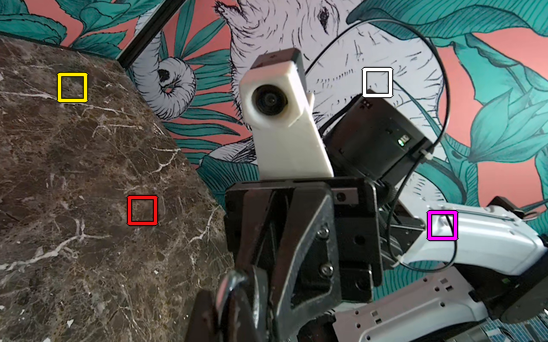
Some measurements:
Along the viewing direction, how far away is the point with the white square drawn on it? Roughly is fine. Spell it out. seventy-one centimetres
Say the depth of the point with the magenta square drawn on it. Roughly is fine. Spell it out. thirty-five centimetres
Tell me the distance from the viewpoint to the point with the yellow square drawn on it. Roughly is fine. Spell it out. fifty-one centimetres
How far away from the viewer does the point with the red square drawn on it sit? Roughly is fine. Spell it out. forty-nine centimetres
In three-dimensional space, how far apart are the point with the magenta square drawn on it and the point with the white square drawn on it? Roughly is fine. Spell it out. forty-four centimetres
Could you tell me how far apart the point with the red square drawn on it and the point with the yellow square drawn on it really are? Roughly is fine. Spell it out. twenty-eight centimetres
